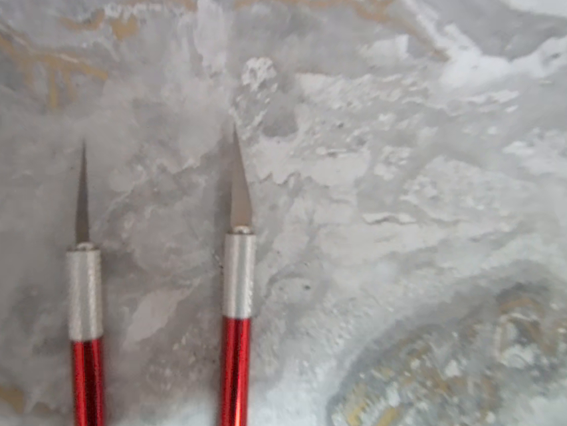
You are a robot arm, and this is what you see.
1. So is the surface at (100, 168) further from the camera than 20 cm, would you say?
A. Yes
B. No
B
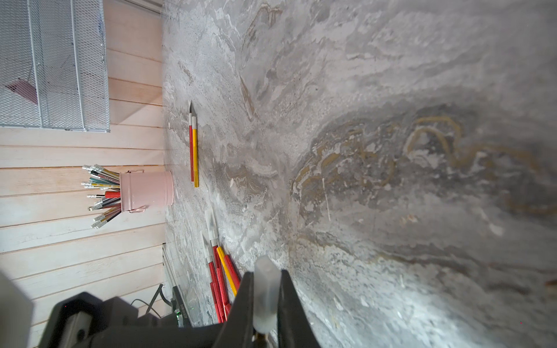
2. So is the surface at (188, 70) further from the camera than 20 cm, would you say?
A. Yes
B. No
A
